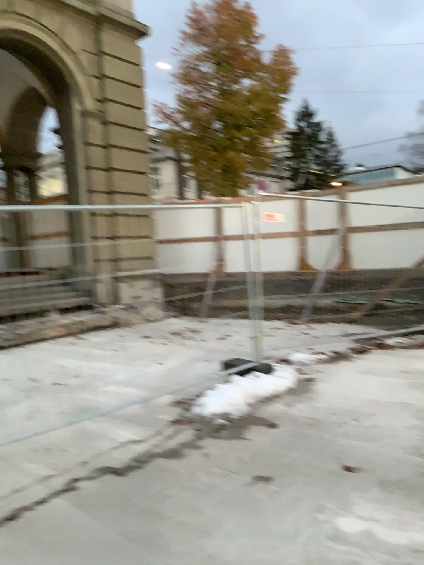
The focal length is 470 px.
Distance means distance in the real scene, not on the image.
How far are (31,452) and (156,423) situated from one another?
1030 mm

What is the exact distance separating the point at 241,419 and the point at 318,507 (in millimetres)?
1443

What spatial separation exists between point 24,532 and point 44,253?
2044mm

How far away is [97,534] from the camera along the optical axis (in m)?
2.57

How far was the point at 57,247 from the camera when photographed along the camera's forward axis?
154 inches

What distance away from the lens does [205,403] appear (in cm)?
432

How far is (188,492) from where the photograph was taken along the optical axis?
292 centimetres

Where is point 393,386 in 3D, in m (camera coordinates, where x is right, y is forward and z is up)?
(1.76, 4.53, -1.06)

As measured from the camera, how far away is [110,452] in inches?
140

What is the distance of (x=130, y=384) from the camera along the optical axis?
4711 mm

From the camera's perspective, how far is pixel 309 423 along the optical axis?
12.5 ft

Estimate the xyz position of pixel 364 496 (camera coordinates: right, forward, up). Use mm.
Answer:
(884, 2705, -1270)

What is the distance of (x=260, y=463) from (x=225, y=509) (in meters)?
0.59

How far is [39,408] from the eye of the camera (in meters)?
4.54

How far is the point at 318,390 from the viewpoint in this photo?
15.0ft

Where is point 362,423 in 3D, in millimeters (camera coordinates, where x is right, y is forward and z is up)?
(1200, 3727, -1171)
